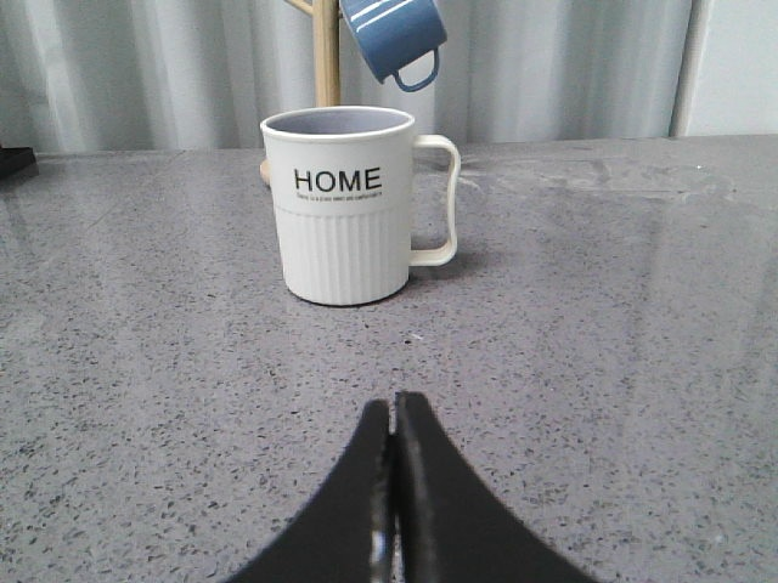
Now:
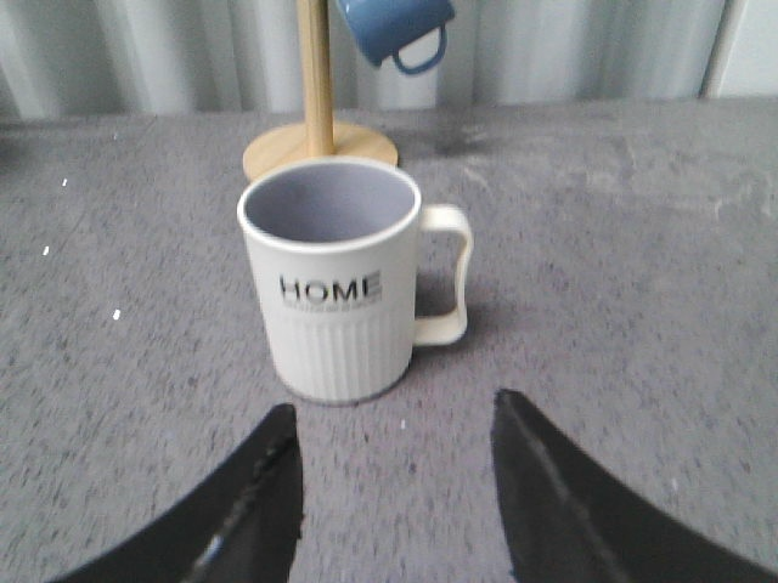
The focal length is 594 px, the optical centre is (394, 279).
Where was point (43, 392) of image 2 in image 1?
[76, 303]
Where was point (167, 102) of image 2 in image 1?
[193, 143]
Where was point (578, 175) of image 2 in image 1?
[559, 180]
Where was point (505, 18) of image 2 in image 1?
[491, 68]
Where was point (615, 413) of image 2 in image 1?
[591, 310]
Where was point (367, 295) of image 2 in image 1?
[369, 188]
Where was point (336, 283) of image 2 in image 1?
[342, 172]
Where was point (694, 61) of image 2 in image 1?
[661, 106]
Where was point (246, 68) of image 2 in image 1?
[266, 110]
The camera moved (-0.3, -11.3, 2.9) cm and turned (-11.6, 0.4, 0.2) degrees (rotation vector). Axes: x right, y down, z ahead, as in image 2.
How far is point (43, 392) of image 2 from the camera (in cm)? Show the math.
Same point in image 1: (76, 303)
Lens distortion: small
With the camera's turn undone = (76, 303) rotated by (11.6, -0.4, -0.2) degrees = (67, 183)
Disparity in y = 183 − 392 = -209 px
Pixels from centre = 183 − 279 = -96 px
Depth = (focal length × move down − pixels from centre × move ahead) / disparity = (594 × (-11.3) − (-96) × 2.9) / (-209) = (-6712.2 − (-278.4)) / (-209) = -6433.8 / (-209) = 30.8 cm
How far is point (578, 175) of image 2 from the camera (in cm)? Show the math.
Same point in image 1: (559, 180)
Lens distortion: small
With the camera's turn undone = (559, 180) rotated by (11.6, -0.4, -0.2) degrees = (563, 50)
Disparity in y = 50 − 175 = -125 px
Pixels from centre = 50 − 279 = -229 px
Depth = (focal length × move down − pixels from centre × move ahead) / disparity = (594 × (-11.3) − (-229) × 2.9) / (-125) = (-6712.2 − (-664.1)) / (-125) = -6048.1 / (-125) = 48.4 cm
